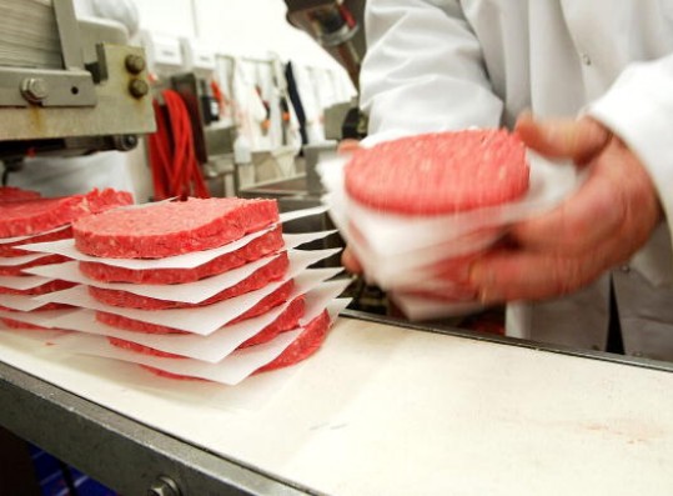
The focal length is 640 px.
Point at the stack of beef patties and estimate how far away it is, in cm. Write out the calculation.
Position in the image: (191, 240)
Edges: (76, 248), (326, 315)
Span in pixels = √((326 - 76)² + (315 - 248)²) = 259 px
Real span ≈ 14.7 cm
Depth = focal length · real span / span in pixels = 640 · 14.7 / 259 = 36.3 cm
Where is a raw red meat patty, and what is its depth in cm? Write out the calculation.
Position in the image: (187, 274)
Edges: (88, 276), (282, 246)
Span in pixels = √((282 - 88)² + (276 - 246)²) = 196 px
Real span ≈ 11.1 cm
Depth = focal length · real span / span in pixels = 640 · 11.1 / 196 = 36.2 cm
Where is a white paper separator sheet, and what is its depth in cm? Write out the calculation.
Position in the image: (179, 259)
Edges: (24, 249), (331, 231)
Span in pixels = √((331 - 24)² + (249 - 231)²) = 308 px
Real span ≈ 16.4 cm
Depth = focal length · real span / span in pixels = 640 · 16.4 / 308 = 34.1 cm
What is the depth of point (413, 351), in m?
0.37
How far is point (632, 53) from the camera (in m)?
0.43
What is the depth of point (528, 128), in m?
0.30
